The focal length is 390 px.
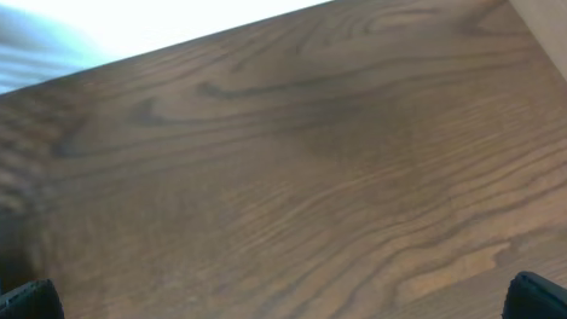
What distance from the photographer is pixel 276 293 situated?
1.163 feet

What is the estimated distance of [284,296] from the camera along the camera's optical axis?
1.159 feet

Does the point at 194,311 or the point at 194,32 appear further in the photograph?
the point at 194,32

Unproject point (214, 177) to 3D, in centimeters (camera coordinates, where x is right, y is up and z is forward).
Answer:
(-7.0, -1.8, 40.2)

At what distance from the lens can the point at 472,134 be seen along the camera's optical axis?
0.41 m

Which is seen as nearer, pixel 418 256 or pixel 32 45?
pixel 418 256

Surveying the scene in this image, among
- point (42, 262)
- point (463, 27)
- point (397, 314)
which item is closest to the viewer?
point (397, 314)

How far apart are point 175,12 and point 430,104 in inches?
11.58

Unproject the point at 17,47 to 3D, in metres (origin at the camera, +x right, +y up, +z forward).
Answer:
(-0.273, 0.115, 0.408)

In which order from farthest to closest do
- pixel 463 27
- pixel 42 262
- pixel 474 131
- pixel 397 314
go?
pixel 463 27, pixel 474 131, pixel 42 262, pixel 397 314

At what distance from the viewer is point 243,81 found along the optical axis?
44.5 cm

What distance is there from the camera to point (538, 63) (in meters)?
0.44

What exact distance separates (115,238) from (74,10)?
227 mm

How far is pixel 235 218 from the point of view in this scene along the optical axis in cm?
38.4

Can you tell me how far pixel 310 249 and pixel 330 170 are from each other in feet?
0.27

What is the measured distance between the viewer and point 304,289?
1.164 feet

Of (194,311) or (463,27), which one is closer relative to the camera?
(194,311)

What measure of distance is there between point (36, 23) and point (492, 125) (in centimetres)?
47.5

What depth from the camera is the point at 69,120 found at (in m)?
0.44

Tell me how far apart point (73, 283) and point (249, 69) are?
282 millimetres

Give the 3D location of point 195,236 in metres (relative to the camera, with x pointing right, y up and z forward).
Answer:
(-0.085, -0.074, 0.379)

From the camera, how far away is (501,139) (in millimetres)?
403

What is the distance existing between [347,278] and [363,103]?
18.6 centimetres
